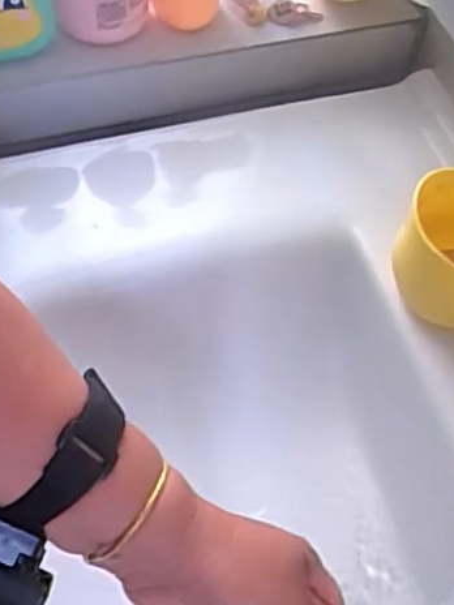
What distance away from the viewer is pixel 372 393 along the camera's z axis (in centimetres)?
60.4

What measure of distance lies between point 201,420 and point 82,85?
290 mm

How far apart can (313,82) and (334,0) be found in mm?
77

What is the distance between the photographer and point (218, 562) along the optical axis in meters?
0.37

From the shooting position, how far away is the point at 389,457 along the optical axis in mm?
611

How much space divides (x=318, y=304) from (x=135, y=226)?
275mm

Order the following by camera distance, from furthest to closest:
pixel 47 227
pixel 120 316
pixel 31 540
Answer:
pixel 47 227 → pixel 120 316 → pixel 31 540

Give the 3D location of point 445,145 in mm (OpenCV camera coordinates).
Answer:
(196, -142, 683)

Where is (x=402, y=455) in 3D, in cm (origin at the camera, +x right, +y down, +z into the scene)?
(13.4, 11.5, 60.7)

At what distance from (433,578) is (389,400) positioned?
132 mm

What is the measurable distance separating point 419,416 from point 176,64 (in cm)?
34.2

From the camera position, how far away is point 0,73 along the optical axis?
0.61 metres

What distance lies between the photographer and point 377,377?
599 millimetres

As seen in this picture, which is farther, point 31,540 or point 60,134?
point 60,134

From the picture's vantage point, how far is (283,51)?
0.65 metres

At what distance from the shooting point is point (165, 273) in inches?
23.46

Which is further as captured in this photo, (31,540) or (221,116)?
(221,116)

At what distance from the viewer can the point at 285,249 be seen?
23.15 inches

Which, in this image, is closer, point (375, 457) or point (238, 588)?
point (238, 588)

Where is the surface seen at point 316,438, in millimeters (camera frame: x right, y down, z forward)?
(70, 105, 622)

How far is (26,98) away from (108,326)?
0.20 metres

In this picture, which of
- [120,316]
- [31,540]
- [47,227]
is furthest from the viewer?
[47,227]

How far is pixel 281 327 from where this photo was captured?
60.3cm
